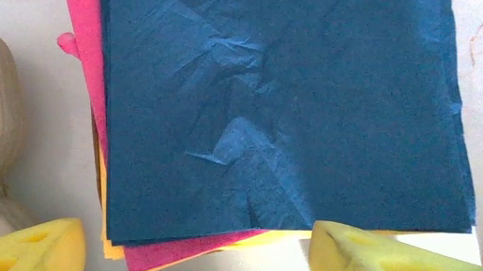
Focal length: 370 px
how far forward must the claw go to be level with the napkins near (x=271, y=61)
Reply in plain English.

For the fingertips to be even with the napkins near (x=271, y=61), the arm must advance 13.1 centimetres.

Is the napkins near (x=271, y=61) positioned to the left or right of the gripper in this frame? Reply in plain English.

Relative to the end effector, the napkins near (x=271, y=61) falls on the right.

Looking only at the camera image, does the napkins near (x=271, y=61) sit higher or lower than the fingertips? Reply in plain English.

The napkins near (x=271, y=61) is higher in the camera image.

